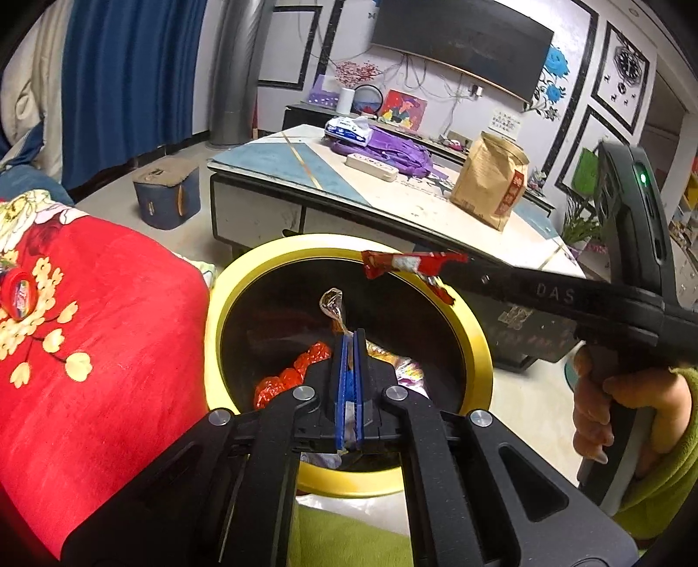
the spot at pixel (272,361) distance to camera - 33.7 cm
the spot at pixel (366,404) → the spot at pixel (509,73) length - 217.4 cm
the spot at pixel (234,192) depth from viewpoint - 66.5 cm
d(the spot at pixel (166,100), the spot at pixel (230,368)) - 210.9 cm
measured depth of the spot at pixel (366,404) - 7.6 cm
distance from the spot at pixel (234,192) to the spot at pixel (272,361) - 52.0 cm
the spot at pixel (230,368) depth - 21.2 cm
